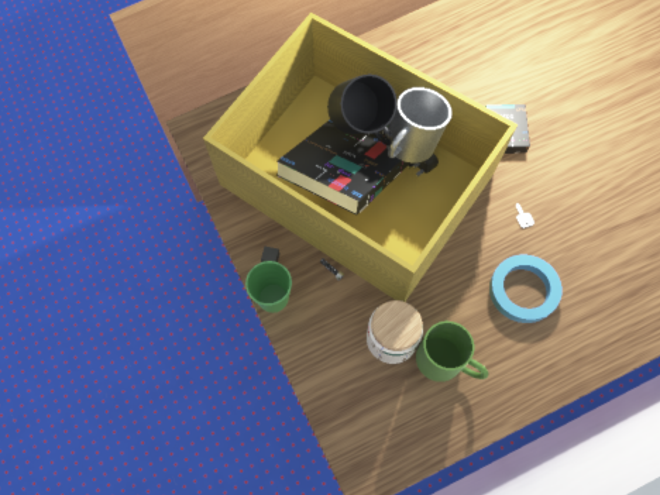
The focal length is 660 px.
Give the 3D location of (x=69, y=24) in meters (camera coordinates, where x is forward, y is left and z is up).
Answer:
(2.222, 0.896, 0.769)

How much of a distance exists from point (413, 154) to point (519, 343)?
355 millimetres

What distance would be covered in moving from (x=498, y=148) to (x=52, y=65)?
1697 millimetres

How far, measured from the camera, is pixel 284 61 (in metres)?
1.140

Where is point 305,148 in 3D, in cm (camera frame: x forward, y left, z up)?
(111.6, 4.2, 16.7)

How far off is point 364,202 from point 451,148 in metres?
0.257

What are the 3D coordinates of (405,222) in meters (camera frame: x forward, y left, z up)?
(1.184, -0.133, 0.045)

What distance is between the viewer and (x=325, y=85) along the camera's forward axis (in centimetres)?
128.7

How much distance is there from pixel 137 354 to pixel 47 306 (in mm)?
313

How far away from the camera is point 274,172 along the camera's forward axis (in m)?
1.221

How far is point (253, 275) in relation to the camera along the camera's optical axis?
3.535ft

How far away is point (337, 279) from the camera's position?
1.141m

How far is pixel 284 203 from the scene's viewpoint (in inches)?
42.46

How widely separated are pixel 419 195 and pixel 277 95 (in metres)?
0.315

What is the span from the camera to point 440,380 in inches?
42.26

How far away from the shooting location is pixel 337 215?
46.85 inches

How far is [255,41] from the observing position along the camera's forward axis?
1.465 metres
